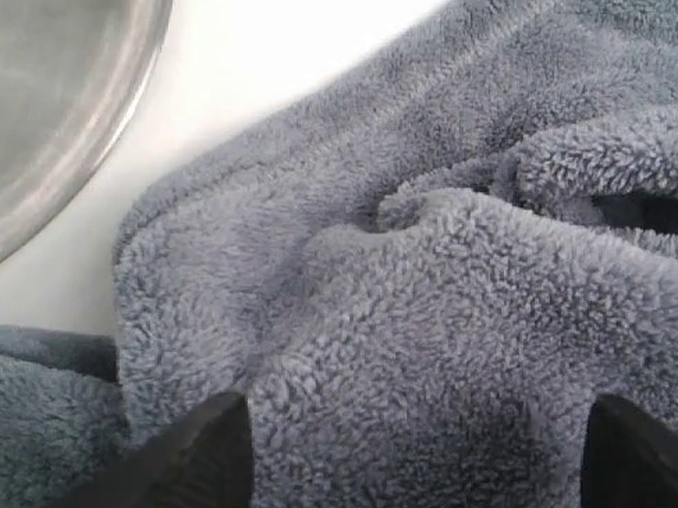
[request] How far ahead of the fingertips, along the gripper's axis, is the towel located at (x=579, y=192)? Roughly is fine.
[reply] ~3 inches
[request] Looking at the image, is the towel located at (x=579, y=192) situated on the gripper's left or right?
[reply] right
